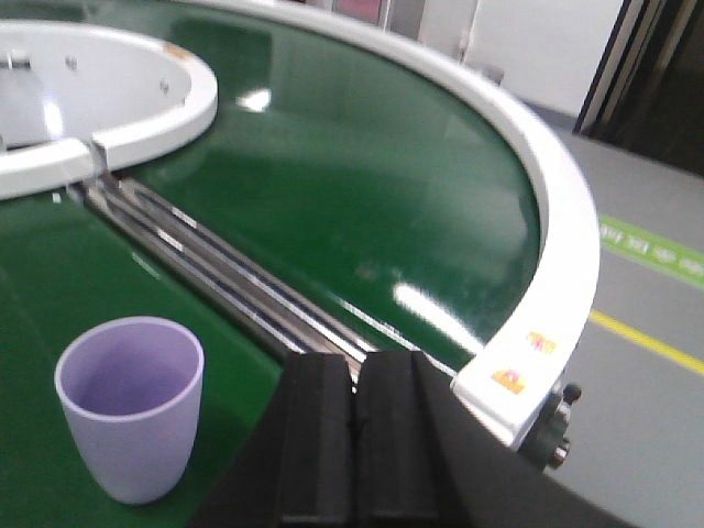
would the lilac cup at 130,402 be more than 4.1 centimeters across yes
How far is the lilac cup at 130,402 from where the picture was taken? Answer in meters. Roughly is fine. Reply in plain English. The z-distance from the camera to the lilac cup at 130,402 is 0.36 meters.
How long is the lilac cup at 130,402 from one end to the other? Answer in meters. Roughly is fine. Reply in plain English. Judging from the image, the lilac cup at 130,402 is about 0.11 meters long.
